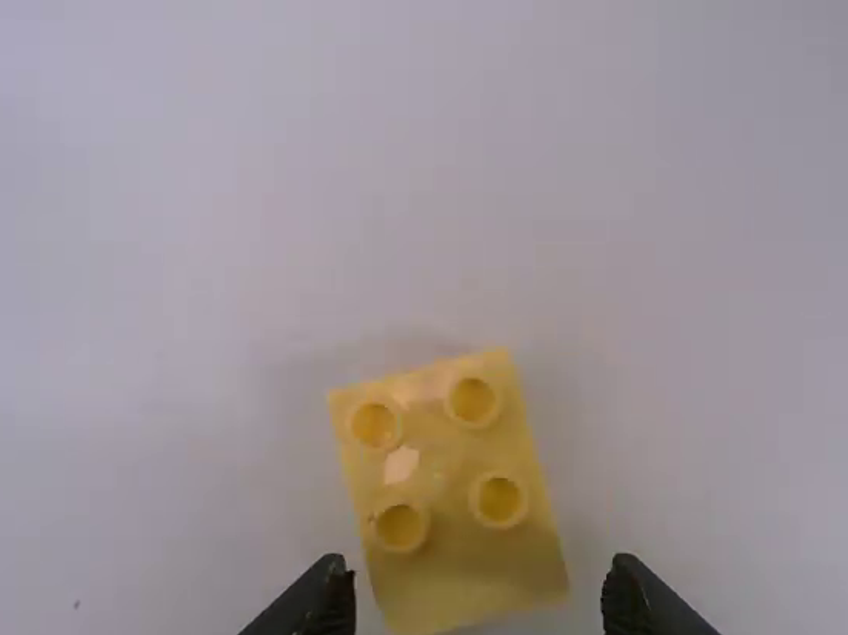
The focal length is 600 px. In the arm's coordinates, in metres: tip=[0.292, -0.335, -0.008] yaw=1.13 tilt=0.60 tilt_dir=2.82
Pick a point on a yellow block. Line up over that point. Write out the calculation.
Yellow block: pixel (447, 485)
Spot straight below the gripper: (474, 588)
Offset right in the image ≈ -0.004 m
Offset up in the image ≈ 0.017 m
Image right, in the arm's axes = (cos(yaw), sin(yaw)) = (cos(1.13), sin(1.13)) = (0.427, 0.904)
Image up, in the arm's axes = (-sin(yaw), cos(yaw)) = (-0.904, 0.427)
Move = offset right × image right + offset up × image up = -0.004 × (0.427, 0.904) + 0.017 × (-0.904, 0.427) = (-0.017, 0.004) m
Goal = tip + move = (0.292, -0.335) + (-0.017, 0.004) = (0.275, -0.331) m
Distance to move = √((-0.017)² + 0.004²) = 0.017 m
Already lined up (within 0.02 m)? 0.017 < 0.02, so yes
